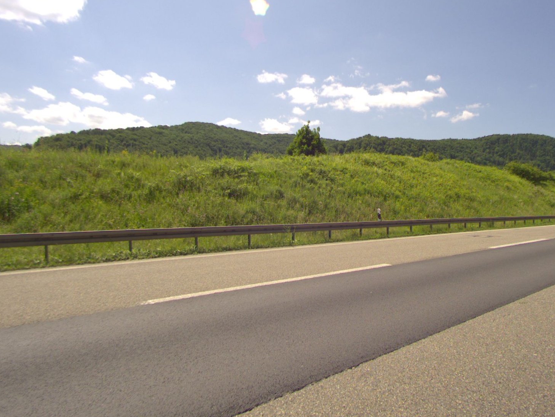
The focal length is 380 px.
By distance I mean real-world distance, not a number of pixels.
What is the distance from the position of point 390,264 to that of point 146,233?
7.02 m

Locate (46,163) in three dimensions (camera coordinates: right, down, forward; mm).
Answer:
(-8929, -1687, 15399)

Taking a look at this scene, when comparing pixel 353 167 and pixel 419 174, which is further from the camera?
pixel 419 174

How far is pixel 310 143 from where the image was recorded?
42.6m

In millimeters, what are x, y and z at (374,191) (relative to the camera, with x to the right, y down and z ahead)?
(6470, -1084, 24802)

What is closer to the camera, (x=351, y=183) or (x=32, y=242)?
(x=32, y=242)

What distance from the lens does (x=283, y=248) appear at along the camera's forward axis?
1299 cm

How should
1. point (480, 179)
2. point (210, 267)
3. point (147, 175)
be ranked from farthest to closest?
point (480, 179) > point (147, 175) > point (210, 267)

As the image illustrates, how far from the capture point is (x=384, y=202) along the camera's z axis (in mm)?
23871

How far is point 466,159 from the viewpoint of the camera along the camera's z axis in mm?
48771

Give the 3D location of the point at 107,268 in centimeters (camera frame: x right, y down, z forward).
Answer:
(-392, 134, 913)

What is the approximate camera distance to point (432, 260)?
32.3 ft

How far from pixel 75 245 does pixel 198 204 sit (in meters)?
5.85

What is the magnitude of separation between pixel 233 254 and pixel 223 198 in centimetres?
661

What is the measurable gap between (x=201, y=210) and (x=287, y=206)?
16.4 feet

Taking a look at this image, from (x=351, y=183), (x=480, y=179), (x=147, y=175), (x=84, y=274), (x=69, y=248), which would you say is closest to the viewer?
(x=84, y=274)

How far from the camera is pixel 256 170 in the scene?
2042 centimetres

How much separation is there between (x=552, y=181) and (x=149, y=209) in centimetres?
7345

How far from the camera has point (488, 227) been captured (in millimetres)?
23446

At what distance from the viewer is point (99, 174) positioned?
53.2 feet

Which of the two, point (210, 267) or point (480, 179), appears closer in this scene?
point (210, 267)

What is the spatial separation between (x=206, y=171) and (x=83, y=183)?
5.12 metres

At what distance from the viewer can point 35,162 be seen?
602 inches
